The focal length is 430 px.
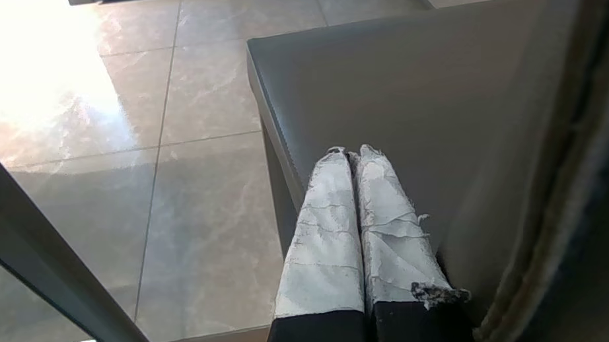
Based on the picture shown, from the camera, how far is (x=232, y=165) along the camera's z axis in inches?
44.87

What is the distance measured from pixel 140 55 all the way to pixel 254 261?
1.053 meters

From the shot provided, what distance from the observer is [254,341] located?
0.793 m

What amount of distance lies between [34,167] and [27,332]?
529 millimetres

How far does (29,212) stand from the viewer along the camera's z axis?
16.14 inches

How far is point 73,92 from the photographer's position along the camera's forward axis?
1.464 meters

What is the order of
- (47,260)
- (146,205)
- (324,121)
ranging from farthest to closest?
1. (146,205)
2. (47,260)
3. (324,121)

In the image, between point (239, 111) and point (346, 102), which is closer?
point (346, 102)

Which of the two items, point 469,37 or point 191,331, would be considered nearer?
point 469,37

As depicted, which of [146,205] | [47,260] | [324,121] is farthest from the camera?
[146,205]

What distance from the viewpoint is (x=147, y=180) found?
1127 mm

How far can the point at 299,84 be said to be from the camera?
377mm

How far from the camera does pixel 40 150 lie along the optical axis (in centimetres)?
125.7

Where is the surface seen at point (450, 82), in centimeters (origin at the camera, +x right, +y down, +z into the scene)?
(12.5, -7.6, 36.8)

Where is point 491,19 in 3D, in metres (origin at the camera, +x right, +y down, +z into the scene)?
(0.204, -0.165, 0.470)

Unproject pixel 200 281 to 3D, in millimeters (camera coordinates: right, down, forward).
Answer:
(-217, 232, 895)

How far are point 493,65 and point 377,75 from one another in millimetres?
107

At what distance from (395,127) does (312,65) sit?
121 mm

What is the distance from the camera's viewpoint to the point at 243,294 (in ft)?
2.837

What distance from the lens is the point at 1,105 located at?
1446mm

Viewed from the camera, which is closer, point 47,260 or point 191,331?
point 47,260

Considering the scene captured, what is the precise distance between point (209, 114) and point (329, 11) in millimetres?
728

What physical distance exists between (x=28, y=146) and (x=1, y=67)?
1.858 ft
